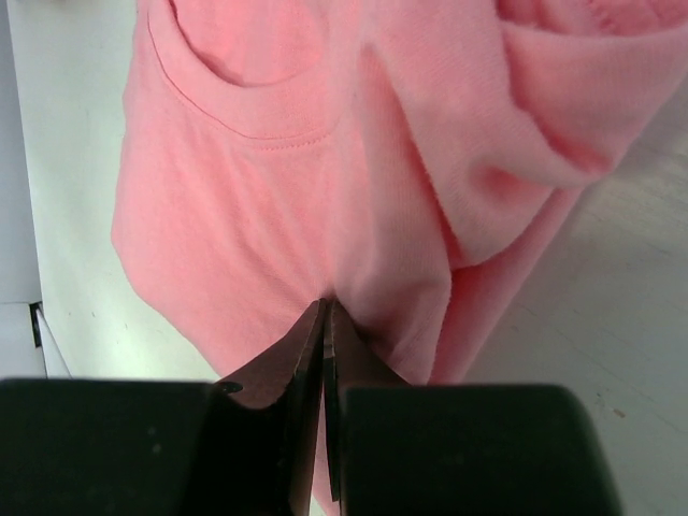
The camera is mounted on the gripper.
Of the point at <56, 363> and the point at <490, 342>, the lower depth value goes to the point at <490, 342>.
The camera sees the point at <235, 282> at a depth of 17 centimetres.
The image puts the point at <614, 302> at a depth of 9 centimetres.
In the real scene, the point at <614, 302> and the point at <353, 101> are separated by 8 centimetres, point to point.
